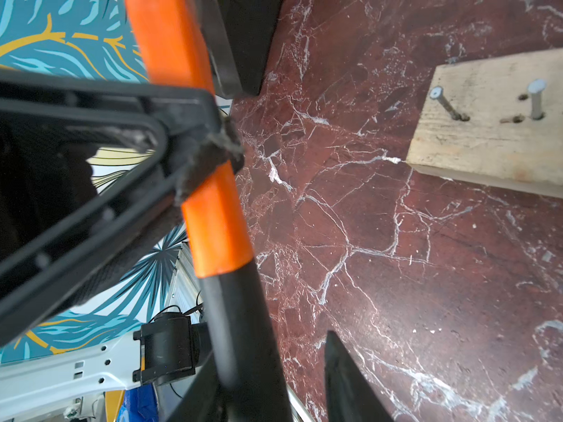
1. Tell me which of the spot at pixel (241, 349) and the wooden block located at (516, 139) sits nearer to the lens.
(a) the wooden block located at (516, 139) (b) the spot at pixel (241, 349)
b
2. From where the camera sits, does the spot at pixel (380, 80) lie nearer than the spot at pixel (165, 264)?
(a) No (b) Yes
b
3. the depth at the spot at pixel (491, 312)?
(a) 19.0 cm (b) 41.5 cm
a
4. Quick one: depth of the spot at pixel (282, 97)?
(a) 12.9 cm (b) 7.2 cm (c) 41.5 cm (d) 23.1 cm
c
